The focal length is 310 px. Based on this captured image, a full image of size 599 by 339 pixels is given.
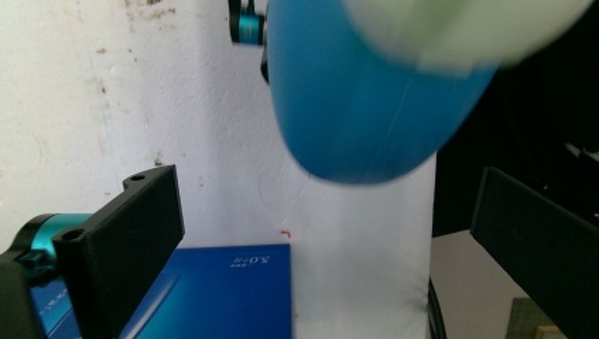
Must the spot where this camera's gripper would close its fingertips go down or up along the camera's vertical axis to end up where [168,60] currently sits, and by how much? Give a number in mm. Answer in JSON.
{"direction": "up", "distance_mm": 100}

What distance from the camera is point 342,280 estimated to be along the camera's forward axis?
315 millimetres

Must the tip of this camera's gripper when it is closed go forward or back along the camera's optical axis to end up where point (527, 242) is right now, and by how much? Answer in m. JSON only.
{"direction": "back", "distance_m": 0.035}

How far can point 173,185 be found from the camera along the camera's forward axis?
0.09m

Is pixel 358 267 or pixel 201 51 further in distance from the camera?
pixel 358 267

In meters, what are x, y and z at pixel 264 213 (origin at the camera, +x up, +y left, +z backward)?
(-0.043, 0.033, -0.295)

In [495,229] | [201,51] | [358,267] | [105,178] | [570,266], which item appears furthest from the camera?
[358,267]

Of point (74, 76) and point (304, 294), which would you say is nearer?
point (74, 76)

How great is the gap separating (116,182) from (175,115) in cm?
8.6

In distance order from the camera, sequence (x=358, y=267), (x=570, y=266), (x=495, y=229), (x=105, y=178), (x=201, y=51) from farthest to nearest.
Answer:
1. (x=358, y=267)
2. (x=105, y=178)
3. (x=201, y=51)
4. (x=495, y=229)
5. (x=570, y=266)

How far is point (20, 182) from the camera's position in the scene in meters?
0.28

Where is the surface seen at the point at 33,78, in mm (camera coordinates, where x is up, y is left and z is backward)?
(77, 225, -257)

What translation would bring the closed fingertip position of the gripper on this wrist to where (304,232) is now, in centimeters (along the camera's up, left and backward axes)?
(-5.4, 0.5, -18.7)

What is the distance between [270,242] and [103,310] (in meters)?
0.24

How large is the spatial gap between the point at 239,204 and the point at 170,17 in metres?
0.17

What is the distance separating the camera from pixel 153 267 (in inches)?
3.19

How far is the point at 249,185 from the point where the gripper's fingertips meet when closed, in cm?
18.3

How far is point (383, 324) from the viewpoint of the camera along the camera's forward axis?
1.083 feet

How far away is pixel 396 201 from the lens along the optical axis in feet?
0.97

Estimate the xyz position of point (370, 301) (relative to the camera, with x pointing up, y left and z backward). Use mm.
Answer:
(-139, -75, -323)

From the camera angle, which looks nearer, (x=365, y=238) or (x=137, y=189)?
(x=137, y=189)

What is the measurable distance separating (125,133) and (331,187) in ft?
0.63

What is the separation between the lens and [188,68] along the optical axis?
10.24 inches

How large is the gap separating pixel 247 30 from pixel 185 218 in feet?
0.69

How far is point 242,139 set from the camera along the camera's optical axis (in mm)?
277

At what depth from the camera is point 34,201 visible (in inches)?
11.13

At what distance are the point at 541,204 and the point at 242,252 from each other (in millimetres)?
252
